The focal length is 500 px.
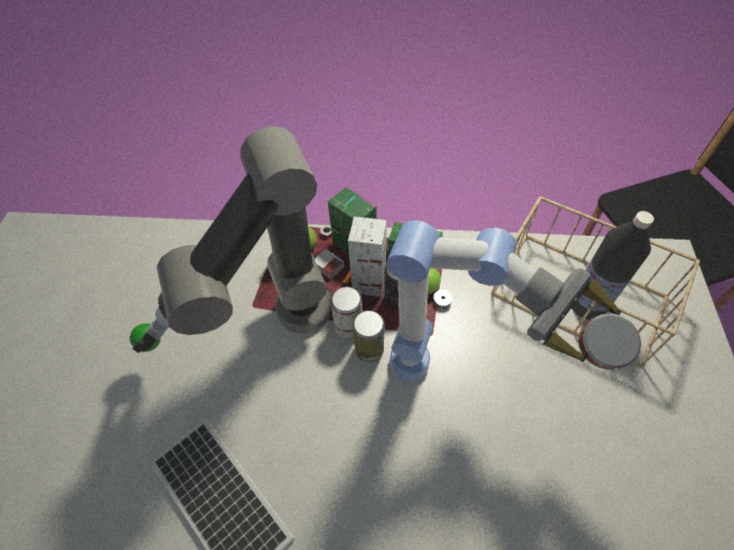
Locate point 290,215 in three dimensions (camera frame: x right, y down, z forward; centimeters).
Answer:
(-13.3, -10.4, 87.3)

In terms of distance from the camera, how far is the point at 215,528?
917 millimetres

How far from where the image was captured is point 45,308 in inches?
47.85

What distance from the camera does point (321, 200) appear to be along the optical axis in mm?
2401

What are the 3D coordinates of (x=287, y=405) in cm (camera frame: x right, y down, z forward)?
(-16.8, 27.8, 106.5)

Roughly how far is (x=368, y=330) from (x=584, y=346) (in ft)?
1.37

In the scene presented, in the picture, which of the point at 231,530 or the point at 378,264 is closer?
the point at 231,530

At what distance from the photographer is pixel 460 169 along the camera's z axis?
2.50m

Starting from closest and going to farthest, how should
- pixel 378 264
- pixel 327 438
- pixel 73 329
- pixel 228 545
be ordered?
pixel 228 545 < pixel 327 438 < pixel 378 264 < pixel 73 329

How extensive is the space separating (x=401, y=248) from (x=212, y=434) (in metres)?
0.58

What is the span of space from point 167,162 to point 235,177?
39.0 cm

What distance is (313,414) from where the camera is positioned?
105.2cm

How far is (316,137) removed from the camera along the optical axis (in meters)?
2.66

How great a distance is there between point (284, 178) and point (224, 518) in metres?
0.63

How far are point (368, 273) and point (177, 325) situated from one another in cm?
47.1

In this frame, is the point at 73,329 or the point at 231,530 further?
the point at 73,329

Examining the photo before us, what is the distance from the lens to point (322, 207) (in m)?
2.38

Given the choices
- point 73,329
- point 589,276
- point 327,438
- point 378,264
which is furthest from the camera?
point 73,329

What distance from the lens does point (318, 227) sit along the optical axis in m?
1.34

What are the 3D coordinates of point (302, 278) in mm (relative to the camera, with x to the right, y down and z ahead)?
(-131, 7, 1018)

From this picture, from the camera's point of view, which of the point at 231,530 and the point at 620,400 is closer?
the point at 231,530

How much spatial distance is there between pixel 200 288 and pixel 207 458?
1.354 feet

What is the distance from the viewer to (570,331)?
1.14m
